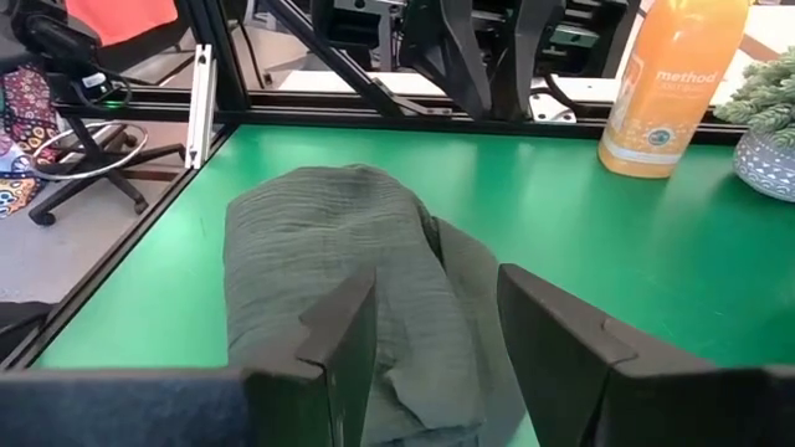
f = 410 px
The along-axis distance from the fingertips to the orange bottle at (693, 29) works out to 11.0 in.
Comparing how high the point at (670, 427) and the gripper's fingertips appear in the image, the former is lower.
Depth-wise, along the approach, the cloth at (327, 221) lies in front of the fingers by 6.7 in.
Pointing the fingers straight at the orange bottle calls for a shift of 9.5 in right and 3.5 in up.
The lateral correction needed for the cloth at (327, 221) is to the left.
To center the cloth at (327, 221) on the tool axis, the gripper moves 2.3 in left and 1.7 in down.
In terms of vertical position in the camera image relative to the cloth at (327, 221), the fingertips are further down.
